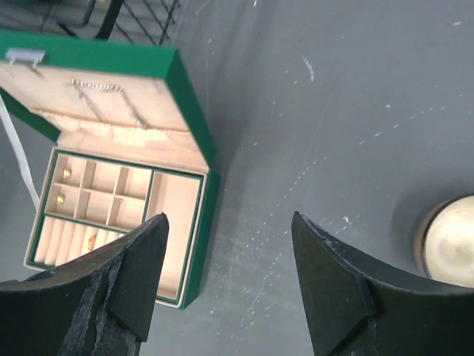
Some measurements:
What's the left-right separation from the fingertips to the open green box at (191,100)? In millimeters, please. Just the number. Positive means right. -37
Robot, how far forward along the gripper's pointing direction is the open green box at (191,100) from your fingertips? In millimeters, please. Just the number. 143
Looking at the gripper, is the tan bowl at (453,239) off to its left or its right? right
if the hand moves 200 mm straight ahead, does it still fall short of the tan bowl at (453,239) No.
